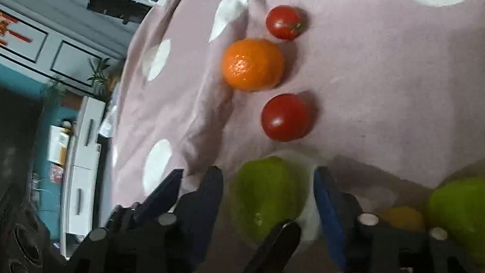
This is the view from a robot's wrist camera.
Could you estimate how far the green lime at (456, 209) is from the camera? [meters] About 0.066 meters from the camera.
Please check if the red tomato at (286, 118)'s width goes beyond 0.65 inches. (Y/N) Y
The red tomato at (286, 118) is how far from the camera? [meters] Roughly 0.140 meters.
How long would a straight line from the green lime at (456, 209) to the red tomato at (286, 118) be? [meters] About 0.101 meters apart.
